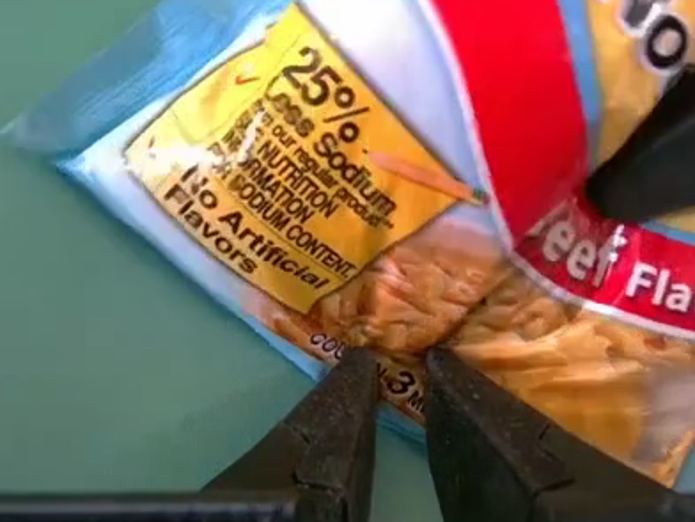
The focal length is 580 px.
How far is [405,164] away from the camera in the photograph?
87 millimetres

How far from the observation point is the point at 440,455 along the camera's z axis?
0.089 metres

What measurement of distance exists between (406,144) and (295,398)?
1.69 inches

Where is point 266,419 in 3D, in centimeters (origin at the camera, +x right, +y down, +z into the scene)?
(-1.2, 2.4, 8.8)

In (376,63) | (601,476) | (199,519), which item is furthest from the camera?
(376,63)

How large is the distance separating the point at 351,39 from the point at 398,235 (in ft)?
0.097

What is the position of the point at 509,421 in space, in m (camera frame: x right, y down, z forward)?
(0.021, 0.021, 0.074)

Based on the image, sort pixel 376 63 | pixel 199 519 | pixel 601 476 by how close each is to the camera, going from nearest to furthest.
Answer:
pixel 199 519
pixel 601 476
pixel 376 63

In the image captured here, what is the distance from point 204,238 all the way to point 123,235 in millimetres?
12

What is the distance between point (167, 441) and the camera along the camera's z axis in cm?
7.9

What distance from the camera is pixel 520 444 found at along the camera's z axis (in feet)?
0.223

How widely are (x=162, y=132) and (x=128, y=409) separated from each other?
4.0 cm

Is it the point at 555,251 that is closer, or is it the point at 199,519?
the point at 199,519

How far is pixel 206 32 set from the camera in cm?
8.7

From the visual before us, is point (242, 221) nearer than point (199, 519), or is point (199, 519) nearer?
point (199, 519)

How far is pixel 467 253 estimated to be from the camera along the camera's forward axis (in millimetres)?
93

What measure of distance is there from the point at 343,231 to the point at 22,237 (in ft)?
0.150

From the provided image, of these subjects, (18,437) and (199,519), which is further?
(18,437)

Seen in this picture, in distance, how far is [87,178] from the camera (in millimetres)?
82

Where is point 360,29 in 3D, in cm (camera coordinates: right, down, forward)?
(0.2, -3.2, 8.1)

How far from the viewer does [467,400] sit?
0.081 m

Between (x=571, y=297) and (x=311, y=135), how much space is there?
0.173 feet

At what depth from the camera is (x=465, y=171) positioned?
0.087m
